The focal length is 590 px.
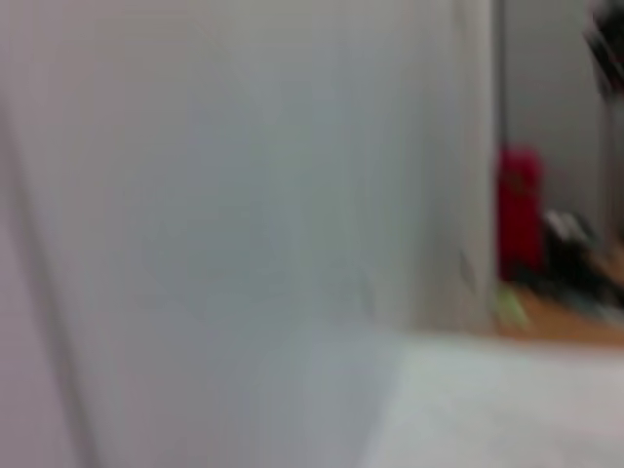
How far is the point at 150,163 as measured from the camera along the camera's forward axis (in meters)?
0.32

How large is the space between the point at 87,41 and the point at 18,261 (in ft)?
0.35

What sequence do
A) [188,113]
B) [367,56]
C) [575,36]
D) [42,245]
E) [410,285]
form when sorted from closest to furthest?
1. [42,245]
2. [188,113]
3. [367,56]
4. [410,285]
5. [575,36]

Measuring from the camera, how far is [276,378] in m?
0.45

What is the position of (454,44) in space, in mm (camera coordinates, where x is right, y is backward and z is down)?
(260, -1043, -335)

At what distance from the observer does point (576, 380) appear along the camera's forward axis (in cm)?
75.9

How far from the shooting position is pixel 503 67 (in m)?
1.63

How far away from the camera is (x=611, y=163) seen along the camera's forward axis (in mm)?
1603

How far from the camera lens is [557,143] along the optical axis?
1.64 metres

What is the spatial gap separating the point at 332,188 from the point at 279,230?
0.12m

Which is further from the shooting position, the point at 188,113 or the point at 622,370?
the point at 622,370

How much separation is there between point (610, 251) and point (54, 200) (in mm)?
1700

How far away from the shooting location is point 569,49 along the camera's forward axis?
61.65 inches

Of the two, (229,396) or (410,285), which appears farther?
(410,285)

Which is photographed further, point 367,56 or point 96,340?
point 367,56

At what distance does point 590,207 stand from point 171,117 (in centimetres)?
157.4

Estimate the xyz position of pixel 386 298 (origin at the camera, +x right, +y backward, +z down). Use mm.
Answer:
(96, -706, 74)

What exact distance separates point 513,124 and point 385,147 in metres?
1.09

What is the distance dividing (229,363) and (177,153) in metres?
0.14

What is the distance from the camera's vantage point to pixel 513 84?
5.348ft

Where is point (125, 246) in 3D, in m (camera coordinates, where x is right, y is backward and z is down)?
(-0.091, -0.300, 0.005)

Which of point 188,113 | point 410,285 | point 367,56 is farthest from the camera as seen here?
point 410,285

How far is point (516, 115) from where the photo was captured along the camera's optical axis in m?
1.65
